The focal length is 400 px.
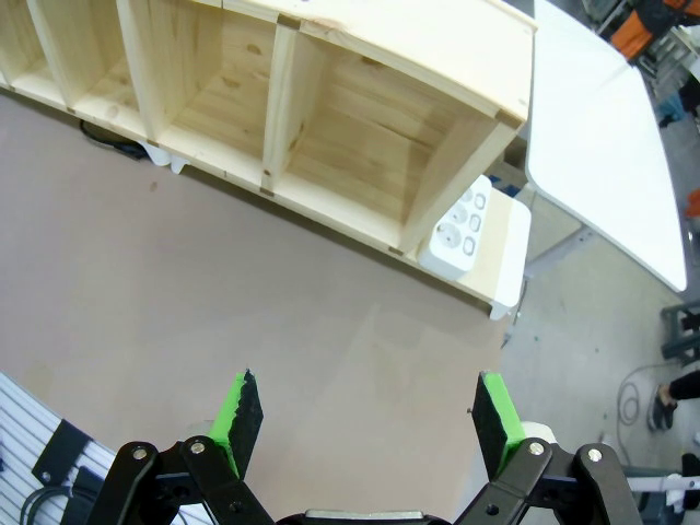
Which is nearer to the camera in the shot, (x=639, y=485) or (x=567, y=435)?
(x=639, y=485)

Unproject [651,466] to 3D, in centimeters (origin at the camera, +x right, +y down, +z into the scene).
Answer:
(174.0, 113.5, 160.2)

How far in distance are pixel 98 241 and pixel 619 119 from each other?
141.2 centimetres

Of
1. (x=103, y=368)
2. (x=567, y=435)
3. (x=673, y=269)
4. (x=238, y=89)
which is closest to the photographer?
(x=103, y=368)

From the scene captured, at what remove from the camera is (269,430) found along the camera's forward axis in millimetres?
466

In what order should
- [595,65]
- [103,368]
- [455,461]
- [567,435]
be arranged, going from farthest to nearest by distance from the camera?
1. [567,435]
2. [595,65]
3. [455,461]
4. [103,368]

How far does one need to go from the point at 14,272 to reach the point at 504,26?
0.720 meters

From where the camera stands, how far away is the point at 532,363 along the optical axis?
64.24 inches

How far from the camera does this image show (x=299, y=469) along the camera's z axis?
1.497 feet

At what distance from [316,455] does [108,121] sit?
56.1cm

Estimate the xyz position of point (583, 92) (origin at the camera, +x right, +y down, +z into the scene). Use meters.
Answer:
(0.725, -0.554, 0.994)

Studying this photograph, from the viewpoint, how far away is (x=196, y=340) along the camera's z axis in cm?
48.4

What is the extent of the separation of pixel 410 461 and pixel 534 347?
1405 mm

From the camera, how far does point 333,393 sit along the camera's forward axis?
504 mm

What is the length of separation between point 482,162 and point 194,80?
430mm

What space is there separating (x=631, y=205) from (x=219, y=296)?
3.267 feet

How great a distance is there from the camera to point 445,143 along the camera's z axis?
1.654 feet

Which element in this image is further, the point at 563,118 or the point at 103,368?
the point at 563,118

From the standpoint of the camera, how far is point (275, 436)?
465 millimetres

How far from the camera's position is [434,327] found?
0.573m

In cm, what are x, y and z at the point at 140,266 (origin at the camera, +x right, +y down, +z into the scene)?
(-29.2, -0.6, 49.8)

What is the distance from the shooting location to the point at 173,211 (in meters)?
0.538

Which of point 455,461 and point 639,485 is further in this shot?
point 639,485
